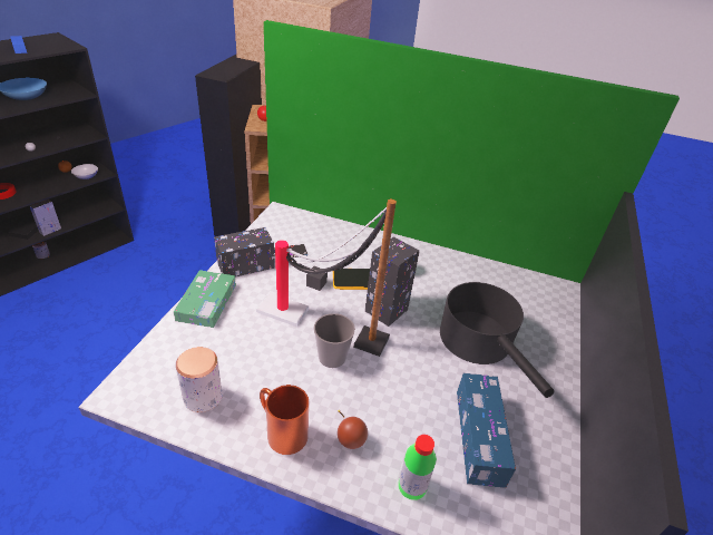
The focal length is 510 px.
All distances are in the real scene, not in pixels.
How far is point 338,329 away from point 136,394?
1.370 feet

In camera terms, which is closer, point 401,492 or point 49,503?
point 401,492

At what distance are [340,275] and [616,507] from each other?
0.774 meters

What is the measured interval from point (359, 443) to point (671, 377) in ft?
6.871

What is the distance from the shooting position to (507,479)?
2.890ft

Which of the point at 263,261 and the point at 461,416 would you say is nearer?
the point at 461,416

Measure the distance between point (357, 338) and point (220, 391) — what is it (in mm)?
316

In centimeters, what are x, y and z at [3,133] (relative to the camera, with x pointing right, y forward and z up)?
(-164.2, 236.7, 62.5)

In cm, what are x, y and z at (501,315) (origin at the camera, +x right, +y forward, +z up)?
(34.4, 120.1, -11.5)

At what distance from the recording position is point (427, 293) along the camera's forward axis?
1.284 metres

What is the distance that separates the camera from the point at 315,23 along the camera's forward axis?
215.8cm

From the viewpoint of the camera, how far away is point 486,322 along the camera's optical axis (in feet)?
3.983

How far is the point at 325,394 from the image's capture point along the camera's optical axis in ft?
3.358

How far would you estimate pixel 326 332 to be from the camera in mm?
1092

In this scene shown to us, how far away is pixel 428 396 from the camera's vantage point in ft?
3.409

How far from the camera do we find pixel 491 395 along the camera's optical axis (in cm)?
97.4

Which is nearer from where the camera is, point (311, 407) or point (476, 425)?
point (476, 425)
